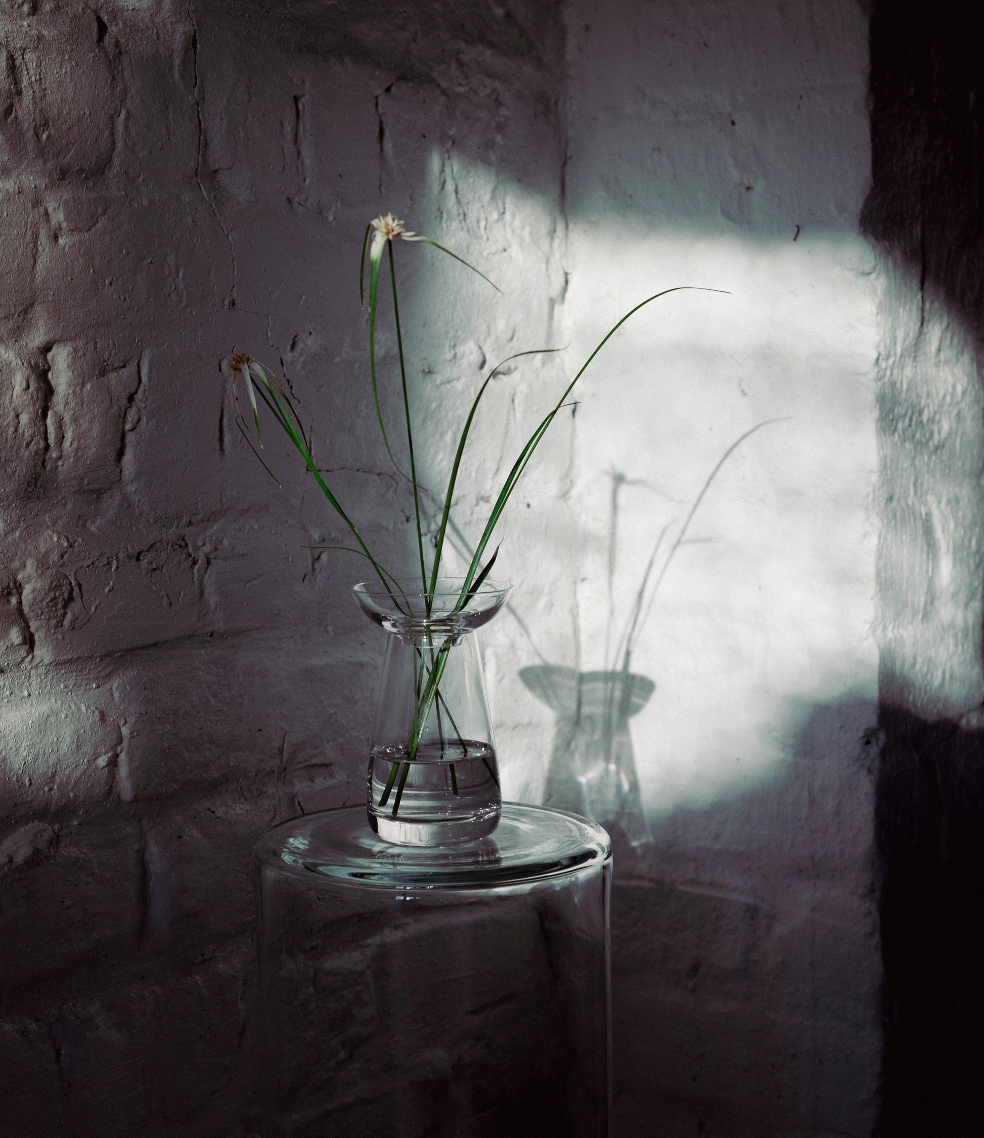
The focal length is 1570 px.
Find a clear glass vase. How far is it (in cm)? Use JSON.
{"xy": [433, 713], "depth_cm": 71.3}
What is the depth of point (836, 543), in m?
0.827
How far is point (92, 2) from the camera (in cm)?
73.9
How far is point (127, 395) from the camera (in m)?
0.756
